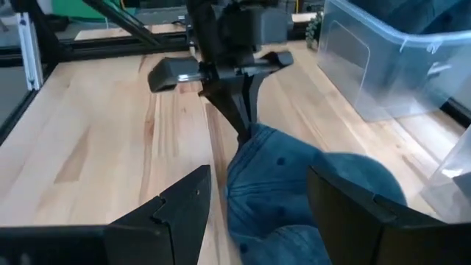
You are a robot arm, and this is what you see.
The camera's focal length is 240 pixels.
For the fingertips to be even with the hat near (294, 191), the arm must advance 104 mm.
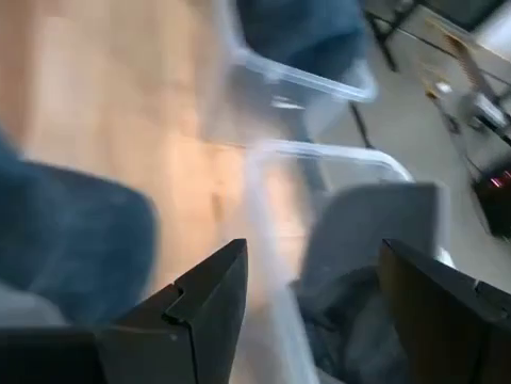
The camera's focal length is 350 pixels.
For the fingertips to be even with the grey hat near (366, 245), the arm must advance 194 mm.
